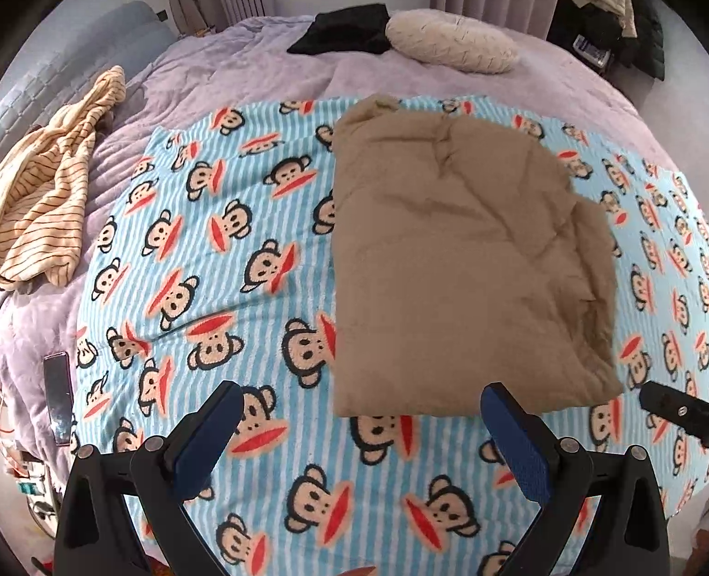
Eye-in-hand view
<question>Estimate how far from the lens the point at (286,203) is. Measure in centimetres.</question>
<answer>37.8 centimetres from the camera.</answer>
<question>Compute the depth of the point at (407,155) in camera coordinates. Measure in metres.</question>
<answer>It's roughly 0.252 metres from the lens.</answer>
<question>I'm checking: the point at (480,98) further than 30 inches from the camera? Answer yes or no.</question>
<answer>no</answer>
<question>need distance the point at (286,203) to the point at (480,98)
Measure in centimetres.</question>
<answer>Approximately 44.2 centimetres.</answer>
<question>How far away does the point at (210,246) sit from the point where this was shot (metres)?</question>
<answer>Roughly 0.361 metres from the viewpoint.</answer>
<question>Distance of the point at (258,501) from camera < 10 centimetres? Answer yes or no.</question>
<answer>no</answer>
